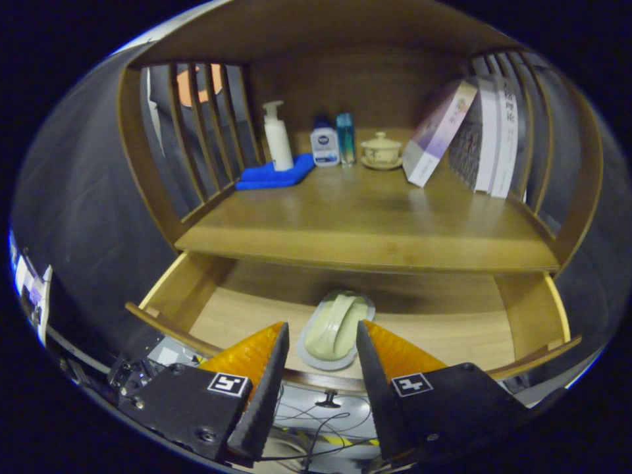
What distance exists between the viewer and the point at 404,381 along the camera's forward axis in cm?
5.8

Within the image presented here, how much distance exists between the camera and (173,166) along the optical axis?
33.72 inches

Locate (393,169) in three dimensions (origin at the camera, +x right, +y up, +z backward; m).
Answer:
(0.158, 0.161, -0.396)

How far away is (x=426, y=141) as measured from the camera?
277 mm

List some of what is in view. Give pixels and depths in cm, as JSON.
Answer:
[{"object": "wooden countertop", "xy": [371, 224], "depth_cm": 24.4}, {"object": "drawer", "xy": [187, 289], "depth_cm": 27.3}]

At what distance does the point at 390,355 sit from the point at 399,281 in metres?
0.23

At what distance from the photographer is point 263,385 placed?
65 millimetres

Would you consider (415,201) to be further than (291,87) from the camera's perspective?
No

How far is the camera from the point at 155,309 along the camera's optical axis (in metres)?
0.21

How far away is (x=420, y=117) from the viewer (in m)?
0.34

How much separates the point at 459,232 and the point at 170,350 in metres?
0.98

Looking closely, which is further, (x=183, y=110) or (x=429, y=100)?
(x=183, y=110)

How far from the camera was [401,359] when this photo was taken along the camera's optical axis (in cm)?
8.1

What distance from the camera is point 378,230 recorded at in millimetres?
231

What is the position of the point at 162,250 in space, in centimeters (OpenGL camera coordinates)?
(-84.9, -8.1, -93.4)

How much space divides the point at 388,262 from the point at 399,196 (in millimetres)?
153

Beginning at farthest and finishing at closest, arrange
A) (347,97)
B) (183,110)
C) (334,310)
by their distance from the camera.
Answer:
(183,110) > (347,97) > (334,310)

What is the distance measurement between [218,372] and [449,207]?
0.32 metres
